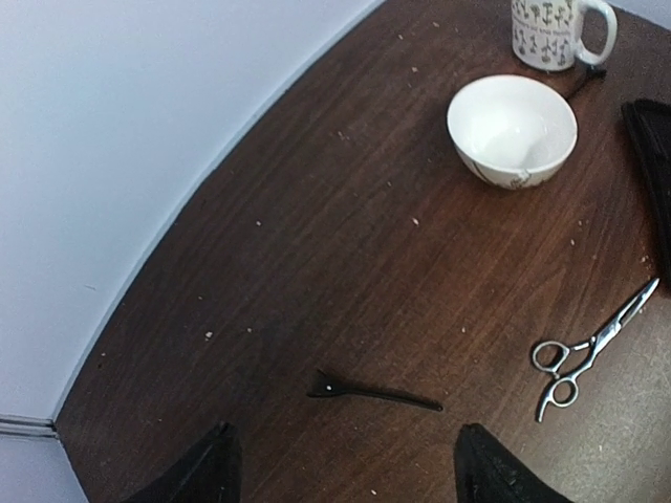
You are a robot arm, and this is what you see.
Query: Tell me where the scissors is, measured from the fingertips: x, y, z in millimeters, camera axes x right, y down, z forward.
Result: (245, -10, 143)
